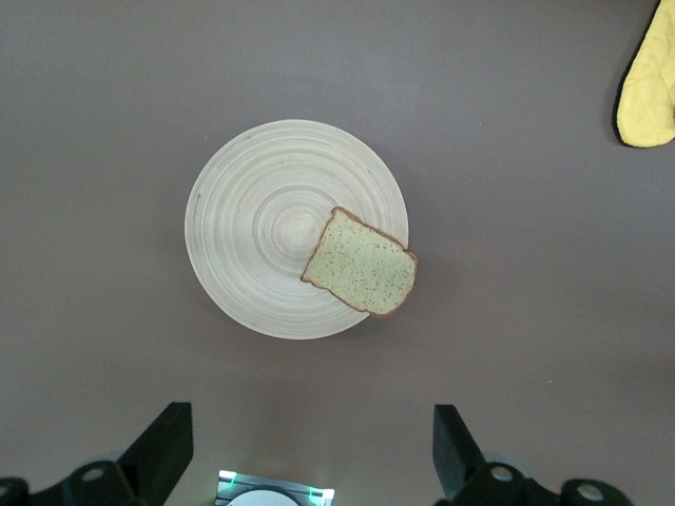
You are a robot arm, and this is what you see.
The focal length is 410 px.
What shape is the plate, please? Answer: The plate is round.
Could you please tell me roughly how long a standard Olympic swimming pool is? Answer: About 50 metres.
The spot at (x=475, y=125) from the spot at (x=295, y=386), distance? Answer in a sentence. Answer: I'd say 465 millimetres.
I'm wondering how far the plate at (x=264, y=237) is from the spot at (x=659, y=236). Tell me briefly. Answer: Close to 566 millimetres.
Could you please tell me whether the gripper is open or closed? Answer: It is open.
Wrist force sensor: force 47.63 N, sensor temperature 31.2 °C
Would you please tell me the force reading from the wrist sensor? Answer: 47.63 N
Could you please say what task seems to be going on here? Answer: The robot seems to be handling a slice of bread, perhaps picking it up from a plate or placing it there.
